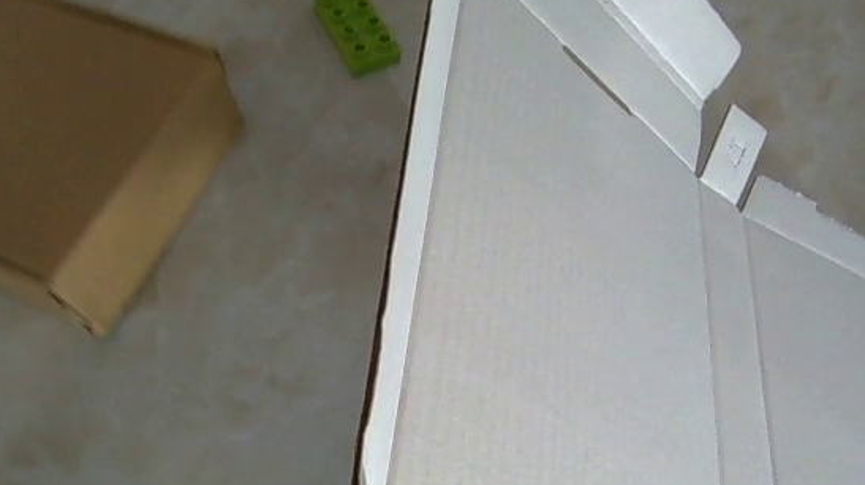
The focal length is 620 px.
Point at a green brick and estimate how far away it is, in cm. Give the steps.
Location: (358, 30)
Opposite edges: (333, 43), (380, 16)
Size in pixels = √((380 − 333)² + (43 − 16)²) = 54 px
Actual size ≈ 3.3 cm
Depth = focal length × actual size ÷ size in pixels = 620 × 3.3 ÷ 54 = 37.9 cm
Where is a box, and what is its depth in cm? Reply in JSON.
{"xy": [46, 144], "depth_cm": 29.8}
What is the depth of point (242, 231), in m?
0.334
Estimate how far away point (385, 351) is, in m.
0.116
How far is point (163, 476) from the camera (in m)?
0.285
